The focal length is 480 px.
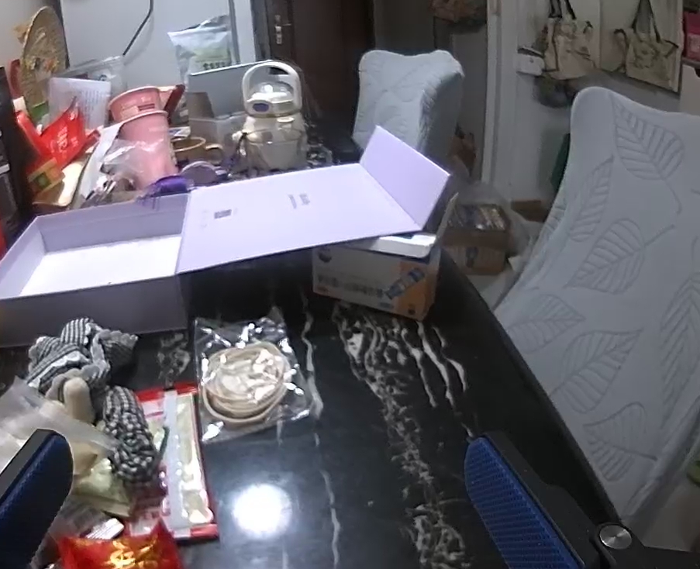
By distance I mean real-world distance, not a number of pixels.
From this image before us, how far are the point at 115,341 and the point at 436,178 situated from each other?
0.317m

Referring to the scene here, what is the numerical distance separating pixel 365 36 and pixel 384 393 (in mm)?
4002

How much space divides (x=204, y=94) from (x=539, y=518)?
2.662 feet

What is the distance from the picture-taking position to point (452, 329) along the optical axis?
0.439 m

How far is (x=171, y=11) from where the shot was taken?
3.375ft

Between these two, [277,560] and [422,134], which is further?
[422,134]

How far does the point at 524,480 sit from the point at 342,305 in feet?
1.258

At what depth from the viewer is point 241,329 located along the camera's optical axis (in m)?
0.393

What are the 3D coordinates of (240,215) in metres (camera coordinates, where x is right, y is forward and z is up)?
(-0.114, 0.490, 0.073)

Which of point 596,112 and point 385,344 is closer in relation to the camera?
point 385,344

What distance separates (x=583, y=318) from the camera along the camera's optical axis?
588mm

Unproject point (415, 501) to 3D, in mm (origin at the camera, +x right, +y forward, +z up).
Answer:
(45, 280, -137)

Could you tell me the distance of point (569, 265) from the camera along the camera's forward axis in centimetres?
63.5

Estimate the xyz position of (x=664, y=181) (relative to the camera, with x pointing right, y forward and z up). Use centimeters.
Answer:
(41.3, 51.0, 13.0)

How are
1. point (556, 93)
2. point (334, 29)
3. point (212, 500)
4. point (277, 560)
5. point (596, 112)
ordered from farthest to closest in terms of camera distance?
point (334, 29) → point (556, 93) → point (596, 112) → point (212, 500) → point (277, 560)

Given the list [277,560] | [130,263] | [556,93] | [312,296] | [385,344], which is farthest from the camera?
[556,93]

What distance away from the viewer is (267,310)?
0.458 metres

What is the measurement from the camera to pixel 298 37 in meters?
3.627

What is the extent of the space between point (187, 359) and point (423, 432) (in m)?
0.210

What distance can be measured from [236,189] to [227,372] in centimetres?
27.6

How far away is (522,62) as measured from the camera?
1900 millimetres

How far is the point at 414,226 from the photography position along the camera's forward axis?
0.441m
